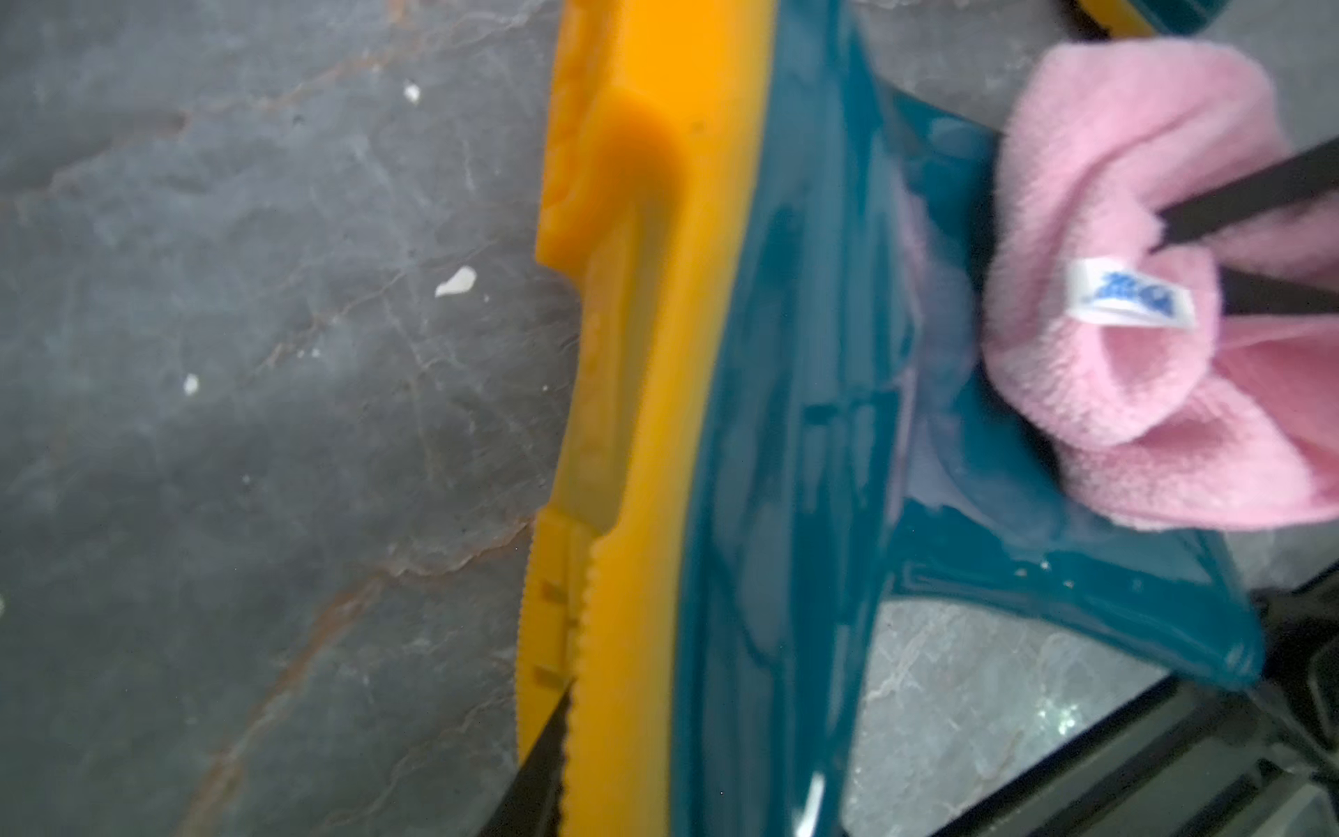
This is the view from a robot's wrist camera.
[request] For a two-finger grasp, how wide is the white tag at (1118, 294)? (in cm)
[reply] 1.5 centimetres
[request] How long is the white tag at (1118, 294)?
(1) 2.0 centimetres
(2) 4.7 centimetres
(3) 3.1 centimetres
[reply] 3
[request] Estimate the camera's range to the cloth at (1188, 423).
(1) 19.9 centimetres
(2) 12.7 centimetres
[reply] 2
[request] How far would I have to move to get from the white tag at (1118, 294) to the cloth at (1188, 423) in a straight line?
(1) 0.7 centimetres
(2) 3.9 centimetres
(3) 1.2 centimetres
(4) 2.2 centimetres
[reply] 2
